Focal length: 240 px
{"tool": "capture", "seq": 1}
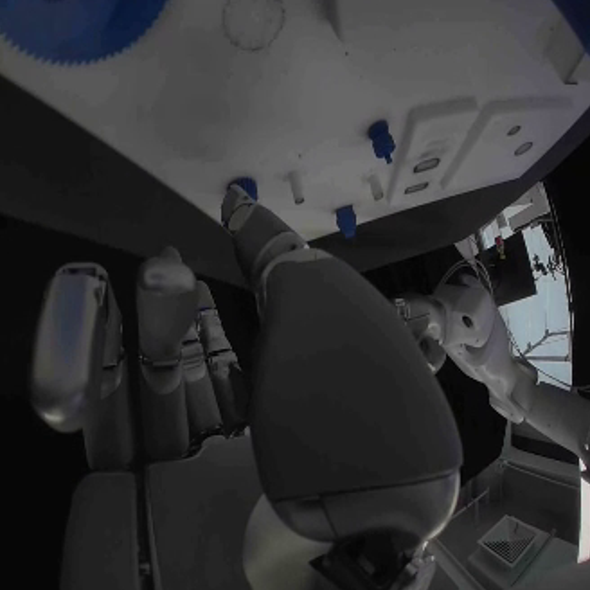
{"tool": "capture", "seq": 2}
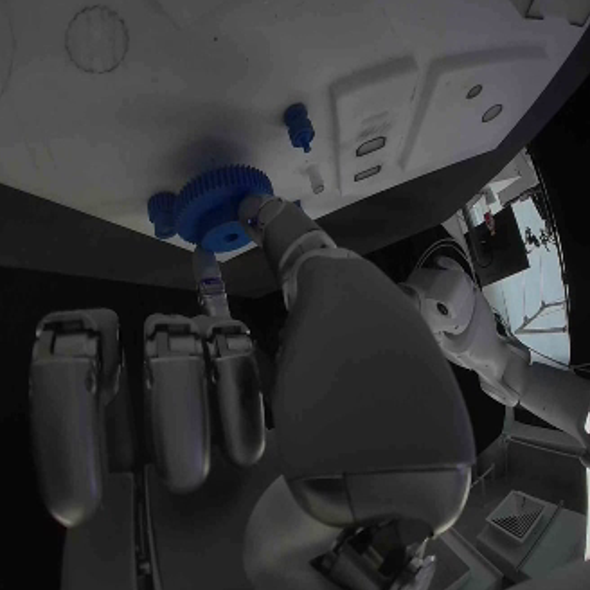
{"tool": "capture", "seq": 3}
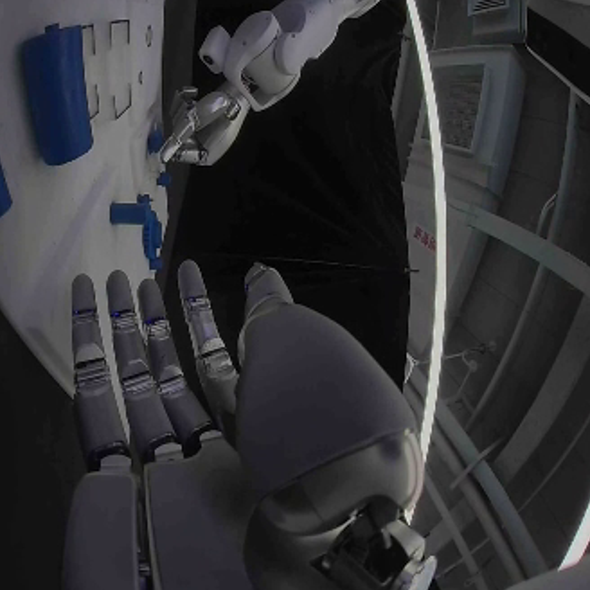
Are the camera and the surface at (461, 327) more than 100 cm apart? Yes
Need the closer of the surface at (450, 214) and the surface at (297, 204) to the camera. The surface at (297, 204)
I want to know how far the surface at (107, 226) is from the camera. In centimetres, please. Roughly 15.2 cm
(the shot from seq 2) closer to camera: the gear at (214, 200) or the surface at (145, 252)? The gear at (214, 200)
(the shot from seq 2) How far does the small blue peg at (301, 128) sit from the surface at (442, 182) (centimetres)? Roughly 29.5 cm
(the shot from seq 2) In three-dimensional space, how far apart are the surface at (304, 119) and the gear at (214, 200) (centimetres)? Roughly 6.0 cm
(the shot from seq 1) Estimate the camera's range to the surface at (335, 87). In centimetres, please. Roughly 10.4 cm
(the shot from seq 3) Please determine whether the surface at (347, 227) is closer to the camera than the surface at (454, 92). Yes
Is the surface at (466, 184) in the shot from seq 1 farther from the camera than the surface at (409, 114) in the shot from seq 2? Yes
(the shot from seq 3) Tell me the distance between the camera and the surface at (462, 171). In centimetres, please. Roughly 200.1 cm
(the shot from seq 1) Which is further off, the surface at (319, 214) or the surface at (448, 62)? The surface at (319, 214)
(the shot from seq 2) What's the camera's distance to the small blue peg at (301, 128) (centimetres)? Roughly 11.7 cm
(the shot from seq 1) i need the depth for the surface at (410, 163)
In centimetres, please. Roughly 17.3 cm
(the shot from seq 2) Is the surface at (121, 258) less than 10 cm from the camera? No
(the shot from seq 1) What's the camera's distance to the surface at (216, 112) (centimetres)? Roughly 10.1 cm
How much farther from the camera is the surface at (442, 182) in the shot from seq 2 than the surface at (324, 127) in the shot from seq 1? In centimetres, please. 17.9 cm
